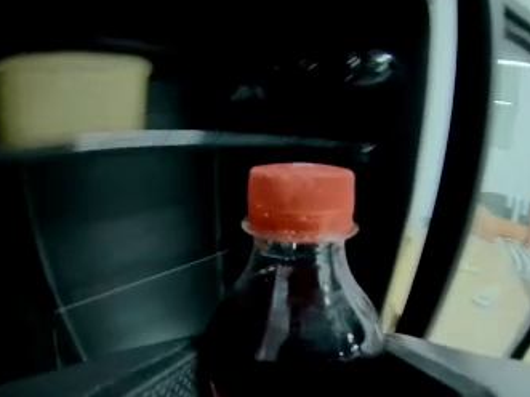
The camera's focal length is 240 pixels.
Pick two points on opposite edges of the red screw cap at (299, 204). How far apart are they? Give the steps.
Physical size ≈ 4.0 cm
Edges: (247, 204), (354, 204)
Apparent size = 354 - 247 = 107 px
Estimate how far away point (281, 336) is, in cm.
7.9
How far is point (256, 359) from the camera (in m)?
0.08
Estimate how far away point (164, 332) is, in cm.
41.0
